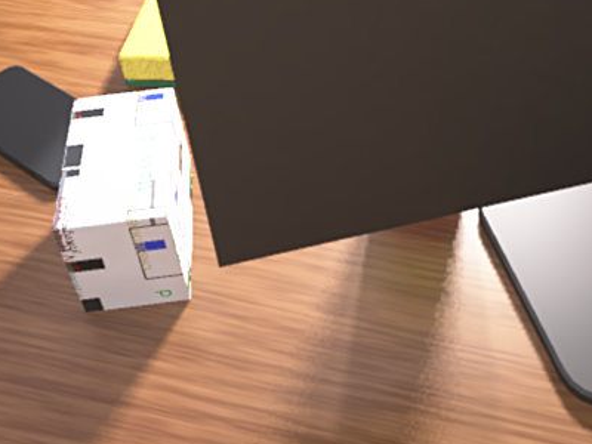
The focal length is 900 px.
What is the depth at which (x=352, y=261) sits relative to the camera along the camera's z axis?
1.781 ft

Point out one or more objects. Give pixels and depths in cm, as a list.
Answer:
- phone [18,120]: 65.8 cm
- monitor [555,21]: 37.5 cm
- box [126,202]: 49.5 cm

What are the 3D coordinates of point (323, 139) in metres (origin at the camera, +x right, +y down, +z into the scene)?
(0.012, -0.036, 0.394)

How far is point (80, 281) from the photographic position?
51.6 centimetres

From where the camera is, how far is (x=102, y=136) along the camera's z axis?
0.536m

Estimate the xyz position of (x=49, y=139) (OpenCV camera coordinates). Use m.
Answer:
(-0.172, -0.058, 0.639)

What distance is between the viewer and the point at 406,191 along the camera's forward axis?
427mm

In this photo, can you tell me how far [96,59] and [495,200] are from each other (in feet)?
1.285

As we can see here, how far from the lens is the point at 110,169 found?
1.690 ft

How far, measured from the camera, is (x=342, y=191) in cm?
41.8

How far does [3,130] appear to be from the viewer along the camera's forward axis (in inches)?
25.63

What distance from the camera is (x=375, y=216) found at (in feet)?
1.426
